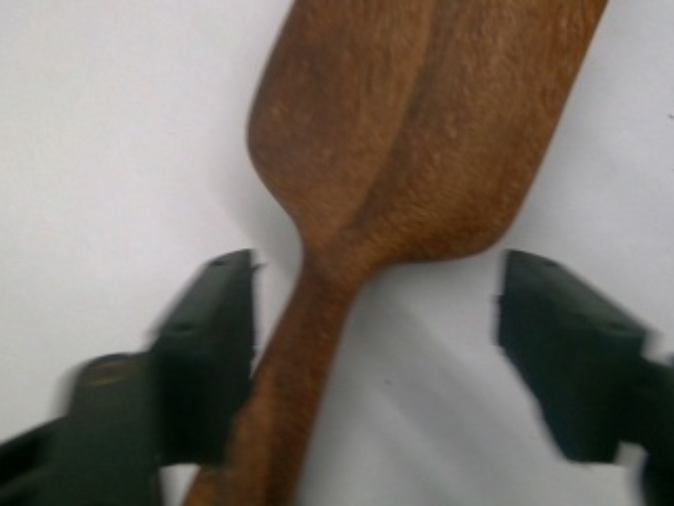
**How far apart are the surface at [121, 197] and the surface at [573, 262] in real space, point to point?
1) 85 millimetres
2) 154 millimetres**
2) 154 millimetres

**So is the surface at [573, 262] further from the camera than 100 millimetres, would you say?
1) No
2) Yes**
2) Yes

**Say which is more distant from the camera: the surface at [241, 104] or the surface at [373, 89].
1) the surface at [241, 104]
2) the surface at [373, 89]**
1) the surface at [241, 104]

**Of the surface at [616, 374] and the surface at [243, 79], which lies nearer to the camera?
1) the surface at [616, 374]
2) the surface at [243, 79]**
1) the surface at [616, 374]

**Depth reading at the surface at [121, 197]?
1) 324 millimetres
2) 657 millimetres
3) 160 millimetres
4) 79 millimetres**
3) 160 millimetres

**Give an estimate of the distance between the surface at [241, 104] and the surface at [373, 89].
1) 35 millimetres
2) 64 millimetres**
2) 64 millimetres

**What is the distance between the camera and the surface at [672, 213]?
1) 150 millimetres
2) 33 millimetres
3) 70 millimetres
4) 15 millimetres**
1) 150 millimetres

